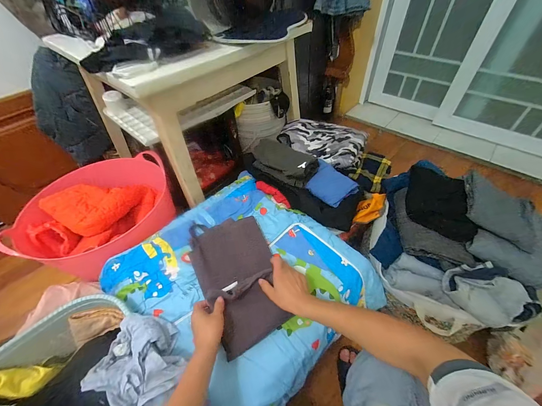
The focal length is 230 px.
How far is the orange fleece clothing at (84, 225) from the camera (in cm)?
80.9
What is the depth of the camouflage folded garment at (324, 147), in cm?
88.0
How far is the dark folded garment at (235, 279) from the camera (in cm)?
58.9
